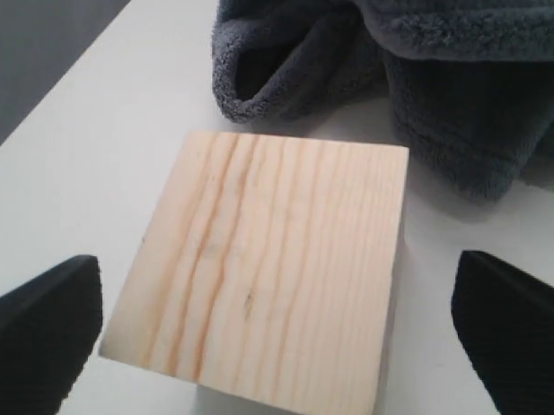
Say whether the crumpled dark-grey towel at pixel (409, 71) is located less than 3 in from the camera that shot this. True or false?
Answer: false
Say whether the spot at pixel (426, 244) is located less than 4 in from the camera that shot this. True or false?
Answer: false
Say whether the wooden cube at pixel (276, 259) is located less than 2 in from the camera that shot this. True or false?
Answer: false
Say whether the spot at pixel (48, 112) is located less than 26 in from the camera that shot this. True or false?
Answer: true
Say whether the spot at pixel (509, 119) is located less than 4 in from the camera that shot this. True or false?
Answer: false
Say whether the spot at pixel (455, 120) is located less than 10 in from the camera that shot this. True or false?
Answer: true
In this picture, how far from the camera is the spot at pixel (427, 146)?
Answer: approx. 8 in
